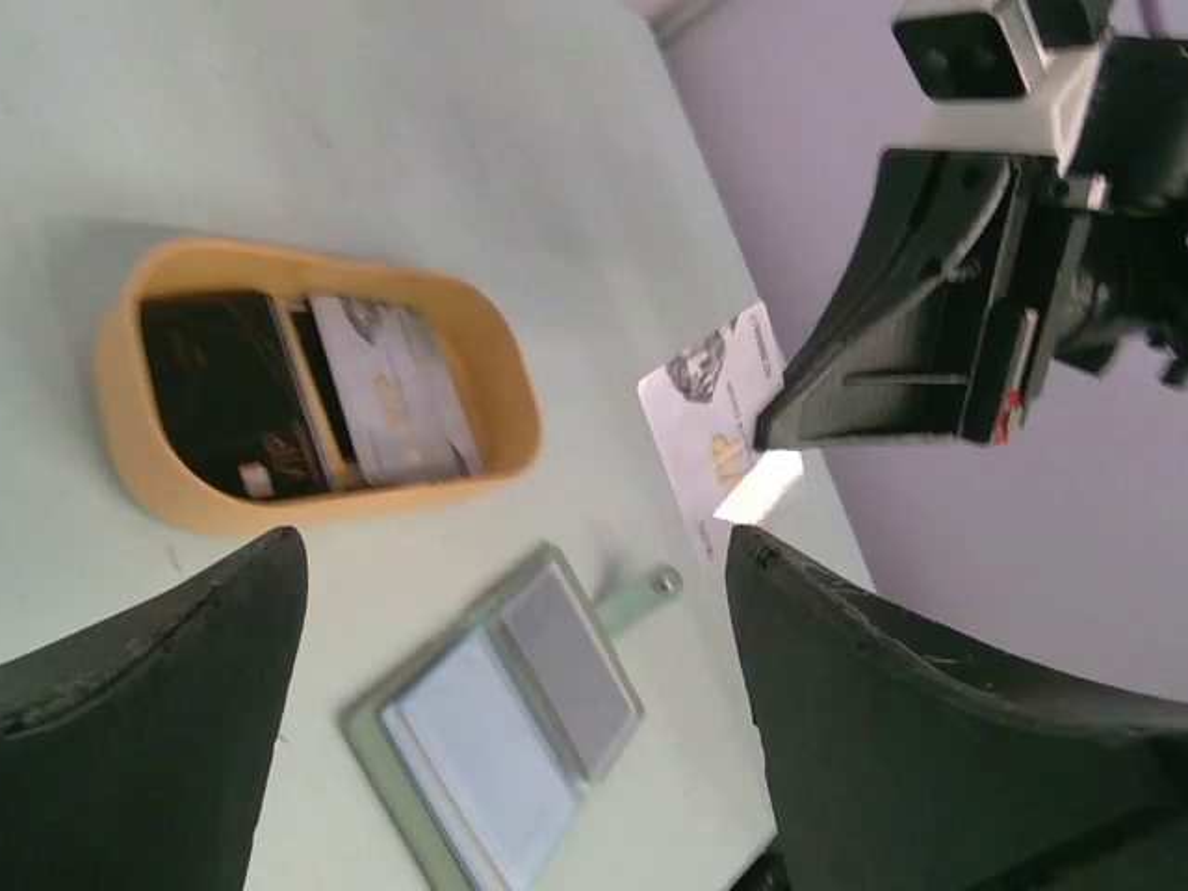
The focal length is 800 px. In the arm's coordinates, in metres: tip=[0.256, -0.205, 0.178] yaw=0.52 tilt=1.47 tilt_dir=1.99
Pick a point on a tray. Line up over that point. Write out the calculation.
Tray: pixel (114, 400)
Spot straight below the gripper: (141, 703)
Error right in the image ~ -0.040 m
Error up in the image ~ 0.086 m
Image right, in the arm's axes = (cos(yaw), sin(yaw)) = (cos(0.52), sin(0.52)) = (0.868, 0.497)
Image up, in the arm's axes = (-sin(yaw), cos(yaw)) = (-0.497, 0.868)
Move = error right * image right + error up * image up = -0.040 * (0.868, 0.497) + 0.086 * (-0.497, 0.868) = (-0.077, 0.055) m
Goal = tip + move = (0.256, -0.205) + (-0.077, 0.055) = (0.179, -0.150) m
Distance to move = sqrt((-0.077)**2 + 0.055**2) = 0.095 m
Lined up to begin with (within 0.02 m)? 0.095 >= 0.02, so no
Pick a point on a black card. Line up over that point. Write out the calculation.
Black card: pixel (225, 381)
Spot straight below the gripper: (141, 703)
Error right in the image ~ -0.006 m (measured in the arm's xy plane; from this camera angle, the point appears right of the landing spot)
Error up in the image ~ 0.113 m
Image right, in the arm's axes = (cos(yaw), sin(yaw)) = (cos(0.52), sin(0.52)) = (0.868, 0.497)
Image up, in the arm's axes = (-sin(yaw), cos(yaw)) = (-0.497, 0.868)
Move = error right * image right + error up * image up = -0.006 * (0.868, 0.497) + 0.113 * (-0.497, 0.868) = (-0.061, 0.095) m
Goal = tip + move = (0.256, -0.205) + (-0.061, 0.095) = (0.195, -0.110) m
Distance to move = sqrt((-0.061)**2 + 0.095**2) = 0.113 m
Lined up to begin with (within 0.02 m)? 0.113 >= 0.02, so no
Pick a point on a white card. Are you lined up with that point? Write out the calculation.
White card: pixel (708, 437)
Spot straight below the gripper: (141, 703)
Error right in the image ~ 0.102 m
Error up in the image ~ 0.075 m
Image right, in the arm's axes = (cos(yaw), sin(yaw)) = (cos(0.52), sin(0.52)) = (0.868, 0.497)
Image up, in the arm's axes = (-sin(yaw), cos(yaw)) = (-0.497, 0.868)
Move = error right * image right + error up * image up = 0.102 * (0.868, 0.497) + 0.075 * (-0.497, 0.868) = (0.051, 0.116) m
Goal = tip + move = (0.256, -0.205) + (0.051, 0.116) = (0.307, -0.089) m
Distance to move = sqrt(0.051**2 + 0.116**2) = 0.127 m
Lined up (within 0.02 m)? 0.127 >= 0.02, so no
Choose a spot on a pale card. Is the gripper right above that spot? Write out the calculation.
Pale card: pixel (392, 390)
Spot straight below the gripper: (141, 703)
Error right in the image ~ 0.066 m
Error up in the image ~ 0.141 m
Image right, in the arm's axes = (cos(yaw), sin(yaw)) = (cos(0.52), sin(0.52)) = (0.868, 0.497)
Image up, in the arm's axes = (-sin(yaw), cos(yaw)) = (-0.497, 0.868)
Move = error right * image right + error up * image up = 0.066 * (0.868, 0.497) + 0.141 * (-0.497, 0.868) = (-0.013, 0.155) m
Goal = tip + move = (0.256, -0.205) + (-0.013, 0.155) = (0.243, -0.050) m
Distance to move = sqrt((-0.013)**2 + 0.155**2) = 0.156 m
Lined up (within 0.02 m)? 0.156 >= 0.02, so no
